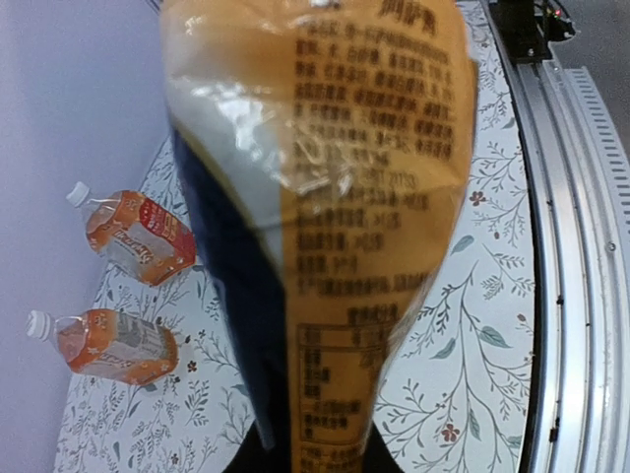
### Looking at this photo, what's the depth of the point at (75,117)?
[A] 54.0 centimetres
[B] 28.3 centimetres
A

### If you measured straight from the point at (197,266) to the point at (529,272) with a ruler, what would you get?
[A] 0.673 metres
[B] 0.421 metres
B

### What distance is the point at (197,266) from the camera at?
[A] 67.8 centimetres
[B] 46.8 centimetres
B

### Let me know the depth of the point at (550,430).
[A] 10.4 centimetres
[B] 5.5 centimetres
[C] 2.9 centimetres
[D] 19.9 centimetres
D

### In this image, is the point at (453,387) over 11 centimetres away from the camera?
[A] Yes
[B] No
A

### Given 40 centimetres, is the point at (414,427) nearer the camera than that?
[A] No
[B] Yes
B

